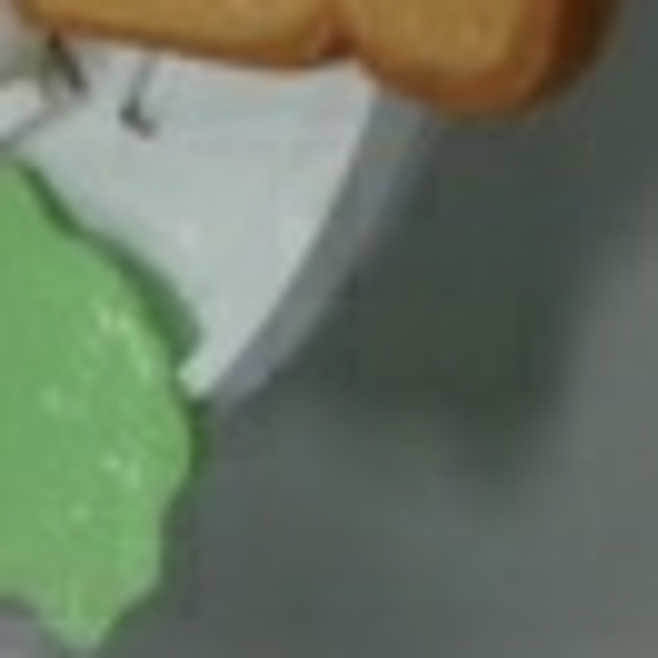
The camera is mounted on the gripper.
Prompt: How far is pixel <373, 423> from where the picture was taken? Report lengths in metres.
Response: ~0.321 metres

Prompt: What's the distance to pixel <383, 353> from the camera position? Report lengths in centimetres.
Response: ~31.3 centimetres

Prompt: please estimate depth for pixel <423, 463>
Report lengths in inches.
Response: ~12.5 inches

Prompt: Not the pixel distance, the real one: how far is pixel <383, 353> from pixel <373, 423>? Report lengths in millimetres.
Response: ~17 millimetres

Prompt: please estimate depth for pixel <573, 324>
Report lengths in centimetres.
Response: ~29.0 centimetres

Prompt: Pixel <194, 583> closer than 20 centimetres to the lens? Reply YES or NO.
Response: NO

